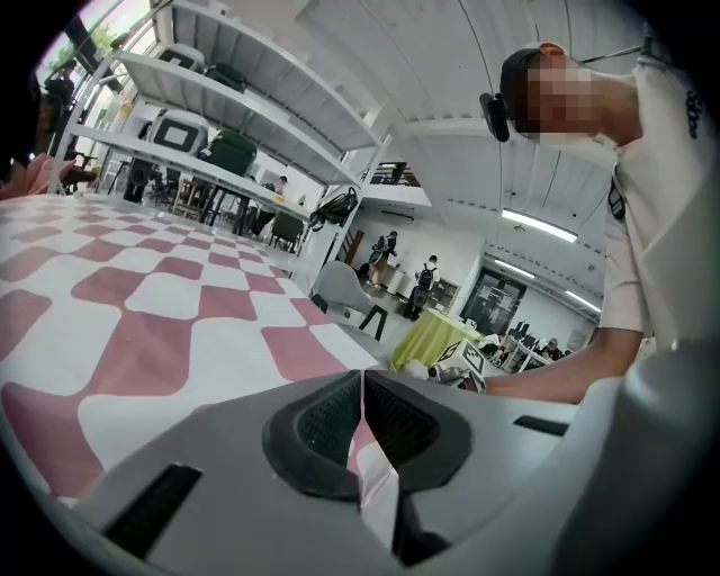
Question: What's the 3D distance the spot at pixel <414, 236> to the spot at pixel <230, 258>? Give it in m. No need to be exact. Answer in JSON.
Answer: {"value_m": 5.10}

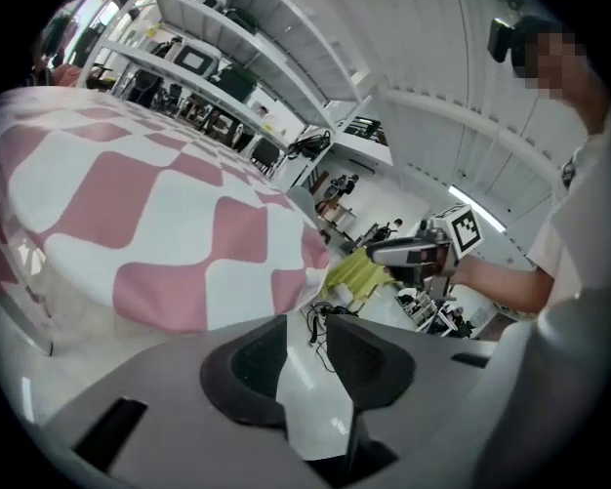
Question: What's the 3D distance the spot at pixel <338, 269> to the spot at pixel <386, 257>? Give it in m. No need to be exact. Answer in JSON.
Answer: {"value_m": 1.43}

